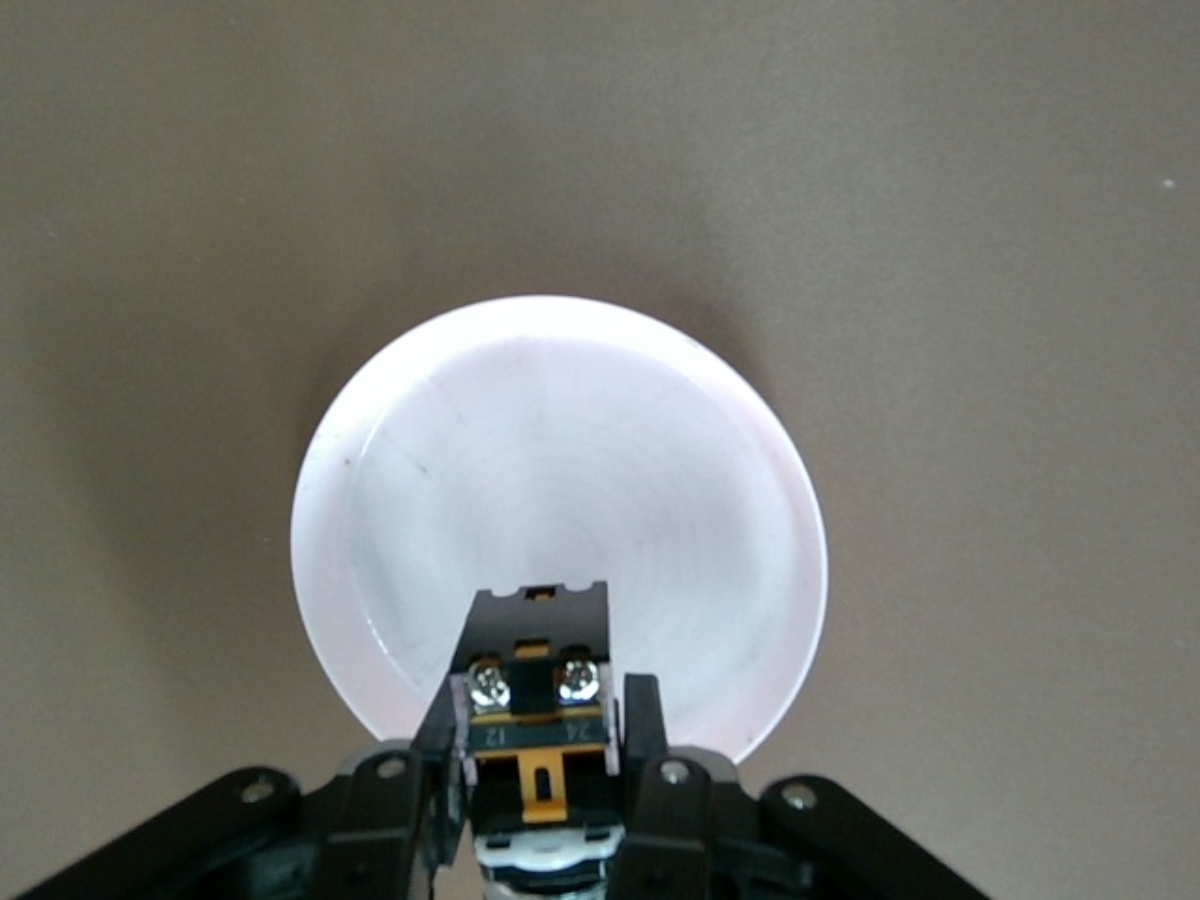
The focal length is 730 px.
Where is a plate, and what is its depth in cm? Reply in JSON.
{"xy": [531, 439], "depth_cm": 25.3}
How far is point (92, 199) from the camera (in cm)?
26.3
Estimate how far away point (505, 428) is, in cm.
25.3
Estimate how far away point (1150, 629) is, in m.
0.240
